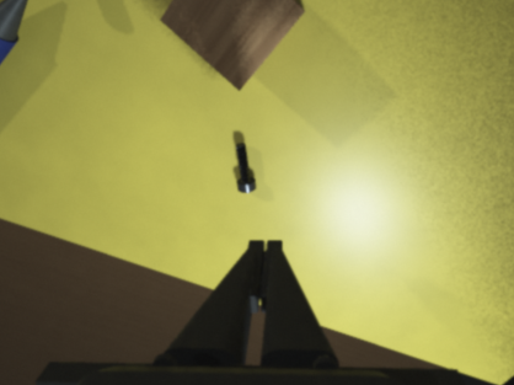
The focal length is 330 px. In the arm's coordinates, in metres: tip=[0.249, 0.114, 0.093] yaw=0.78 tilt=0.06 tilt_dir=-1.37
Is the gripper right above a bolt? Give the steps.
Bolt: pixel (246, 178)
Where the gripper would land: (278, 169)
Offset right in the image ≈ -0.018 m
Offset up in the image ≈ -0.002 m
Image right, in the arm's axes = (cos(yaw), sin(yaw)) = (cos(0.78), sin(0.78)) = (0.711, 0.703)
Image up, in the arm's axes = (-sin(yaw), cos(yaw)) = (-0.703, 0.711)
Move = offset right · image right + offset up · image up = -0.018 · (0.711, 0.703) + (-0.002) · (-0.703, 0.711) = (-0.011, -0.014) m
Target = tip + move = (0.249, 0.114) + (-0.011, -0.014) = (0.238, 0.100) m
Length of the move = √((-0.011)² + (-0.014)²) = 0.018 m
Lined up (within 0.02 m)? 0.018 < 0.02, so yes
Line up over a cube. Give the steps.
Cube: pixel (231, 14)
Where the gripper would land: (278, 169)
Offset right in the image ≈ -0.014 m
Offset up in the image ≈ 0.081 m
Image right, in the arm's axes = (cos(yaw), sin(yaw)) = (cos(0.78), sin(0.78)) = (0.711, 0.703)
Image up, in the arm's axes = (-sin(yaw), cos(yaw)) = (-0.703, 0.711)
Move = offset right · image right + offset up · image up = -0.014 · (0.711, 0.703) + 0.081 · (-0.703, 0.711) = (-0.067, 0.048) m
Target = tip + move = (0.249, 0.114) + (-0.067, 0.048) = (0.182, 0.162) m
Length of the move = √((-0.067)² + 0.048²) = 0.082 m
Already lined up (within 0.02 m)? 0.082 ≥ 0.02, so no
